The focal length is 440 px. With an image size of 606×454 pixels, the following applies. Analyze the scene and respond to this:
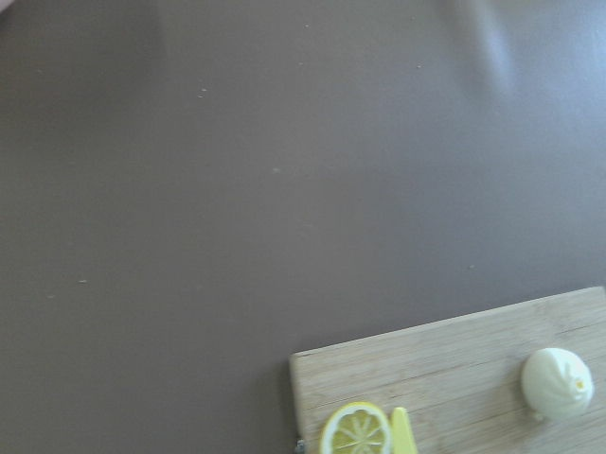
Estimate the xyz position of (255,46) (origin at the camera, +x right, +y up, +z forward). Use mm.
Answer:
(-45, 171, 411)

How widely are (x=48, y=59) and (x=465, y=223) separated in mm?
396

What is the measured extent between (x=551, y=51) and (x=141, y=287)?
0.530 meters

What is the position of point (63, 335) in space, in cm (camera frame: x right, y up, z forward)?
(-17.0, -7.5, 31.3)

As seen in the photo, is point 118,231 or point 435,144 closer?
point 118,231

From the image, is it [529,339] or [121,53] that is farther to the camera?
[529,339]

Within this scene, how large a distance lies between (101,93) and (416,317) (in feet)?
1.079

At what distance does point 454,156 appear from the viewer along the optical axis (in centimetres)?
44.9

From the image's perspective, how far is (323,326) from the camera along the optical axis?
369mm

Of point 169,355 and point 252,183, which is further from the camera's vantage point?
point 252,183

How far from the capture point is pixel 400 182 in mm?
423

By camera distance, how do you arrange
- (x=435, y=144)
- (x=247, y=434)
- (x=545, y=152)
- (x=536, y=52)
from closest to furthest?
(x=247, y=434), (x=435, y=144), (x=545, y=152), (x=536, y=52)

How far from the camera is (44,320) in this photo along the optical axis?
311mm

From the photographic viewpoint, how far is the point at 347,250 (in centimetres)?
39.1

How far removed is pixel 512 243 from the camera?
446 mm

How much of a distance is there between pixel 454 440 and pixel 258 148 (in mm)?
295

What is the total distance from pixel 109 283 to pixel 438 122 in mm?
344

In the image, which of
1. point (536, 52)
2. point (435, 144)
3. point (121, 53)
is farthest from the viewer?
point (536, 52)

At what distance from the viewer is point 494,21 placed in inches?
20.11

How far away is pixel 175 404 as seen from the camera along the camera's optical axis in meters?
0.323

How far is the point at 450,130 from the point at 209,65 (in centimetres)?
24.7

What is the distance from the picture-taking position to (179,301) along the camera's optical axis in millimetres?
340

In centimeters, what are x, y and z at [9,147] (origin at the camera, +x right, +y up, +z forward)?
(-22.1, 6.2, 33.0)
